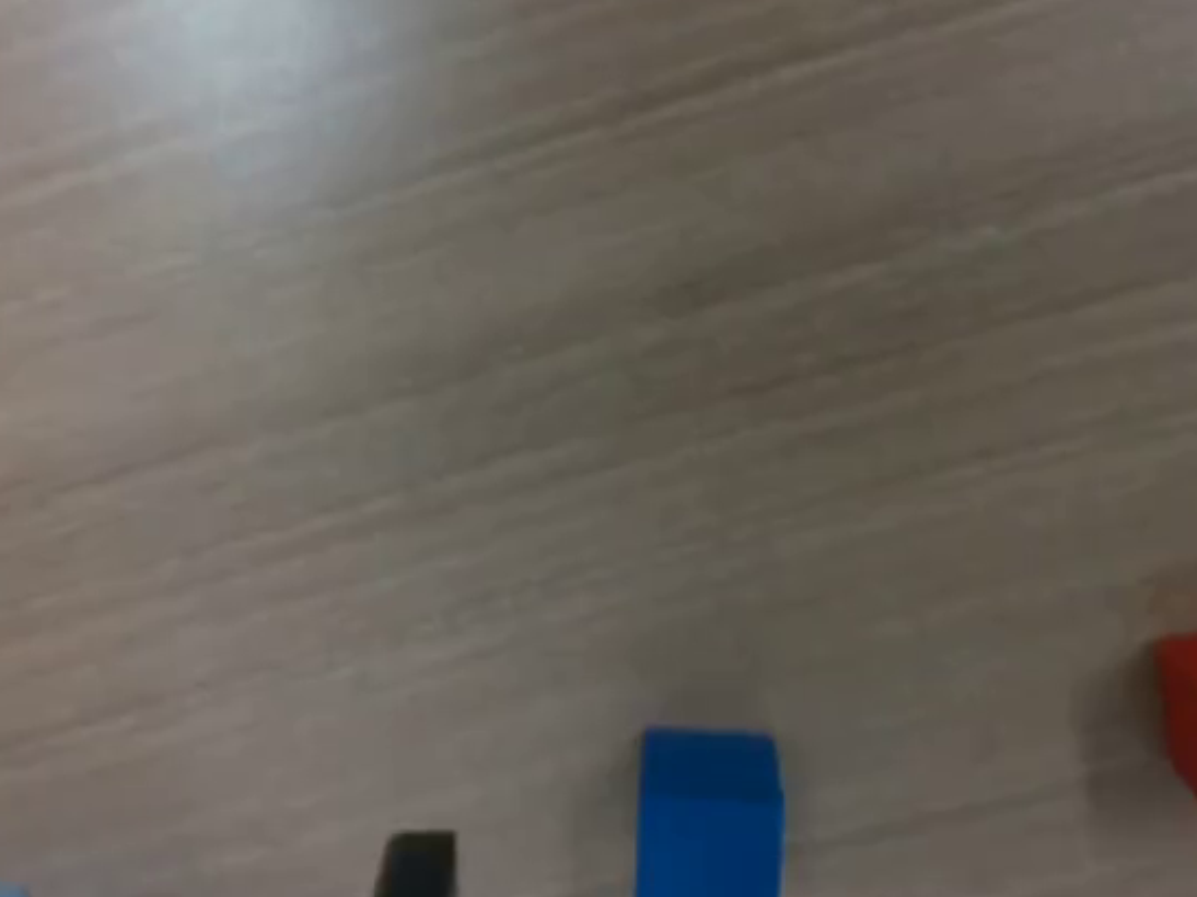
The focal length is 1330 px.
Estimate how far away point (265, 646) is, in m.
0.26
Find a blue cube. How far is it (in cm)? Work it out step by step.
Position in the image: (710, 854)
Opposite edges: (640, 824), (784, 828)
Size in the image = sqrt((784 - 640)**2 + (828 - 824)**2) = 144 px
Physical size ~ 2.5 cm
Distance = focal length * physical size / size in the image = 1330 * 2.5 / 144 = 23.1 cm
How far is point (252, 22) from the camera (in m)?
0.24
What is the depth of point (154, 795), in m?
0.27
